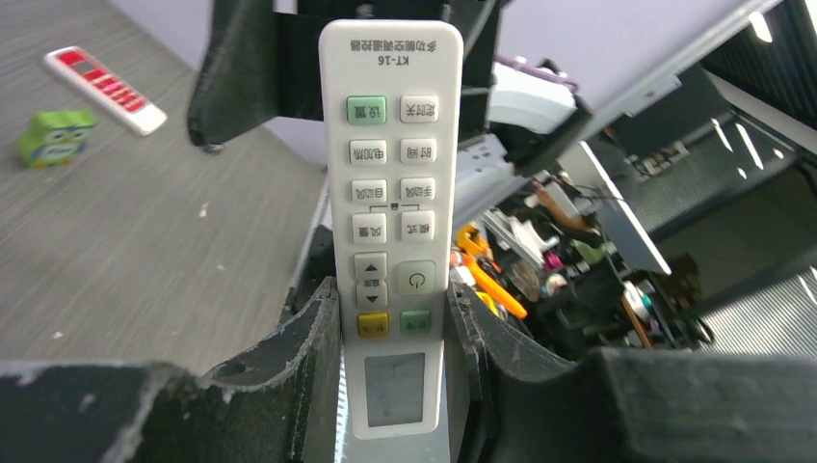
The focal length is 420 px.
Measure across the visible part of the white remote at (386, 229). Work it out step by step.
Physical span ~ 3.3 cm
Edges: (333, 229), (450, 229)
Apparent span = 450 - 333 = 117 px
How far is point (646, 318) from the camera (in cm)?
288.5
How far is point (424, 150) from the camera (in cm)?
10.8
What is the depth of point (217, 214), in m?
0.574
